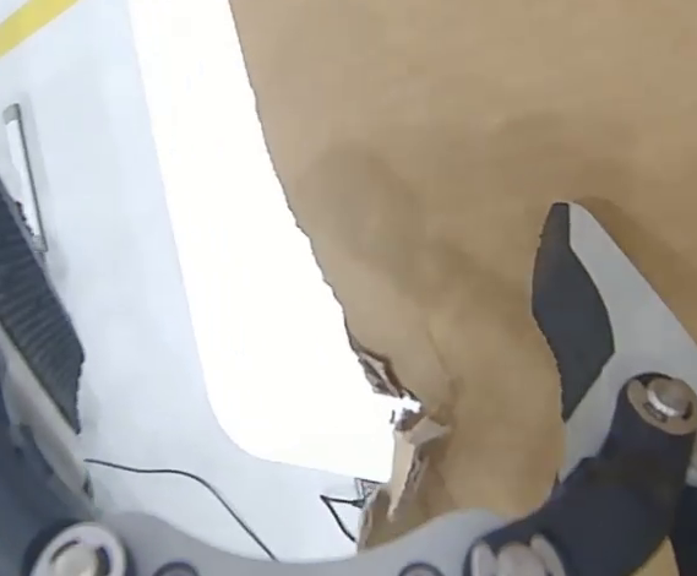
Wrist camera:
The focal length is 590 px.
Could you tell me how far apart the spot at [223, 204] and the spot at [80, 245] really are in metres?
1.418
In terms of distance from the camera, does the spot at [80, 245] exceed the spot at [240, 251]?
yes
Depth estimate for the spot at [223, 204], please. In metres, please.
0.425
